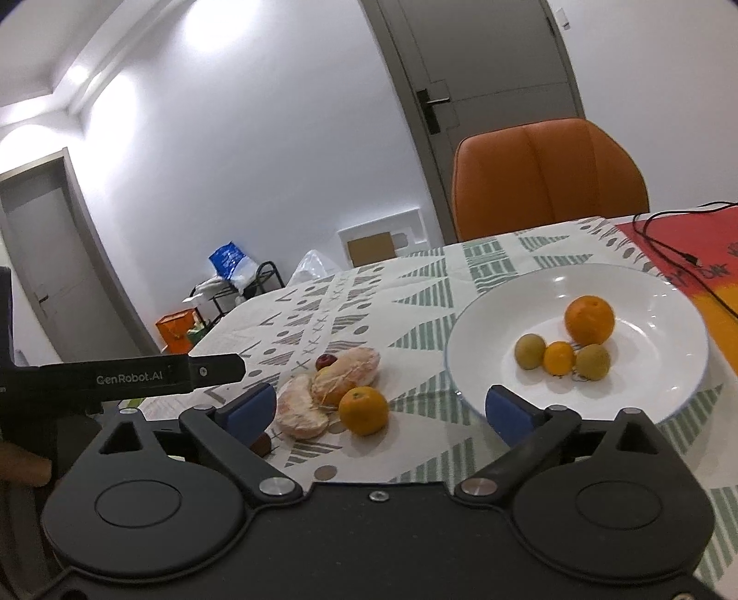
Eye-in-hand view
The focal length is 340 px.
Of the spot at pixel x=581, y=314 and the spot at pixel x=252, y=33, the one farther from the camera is the spot at pixel x=252, y=33.
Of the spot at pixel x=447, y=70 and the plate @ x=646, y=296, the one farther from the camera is the spot at pixel x=447, y=70.
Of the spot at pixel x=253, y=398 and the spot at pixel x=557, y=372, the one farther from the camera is the spot at pixel x=557, y=372.
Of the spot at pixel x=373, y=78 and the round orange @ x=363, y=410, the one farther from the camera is the spot at pixel x=373, y=78.
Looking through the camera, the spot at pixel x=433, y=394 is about 269 mm away.
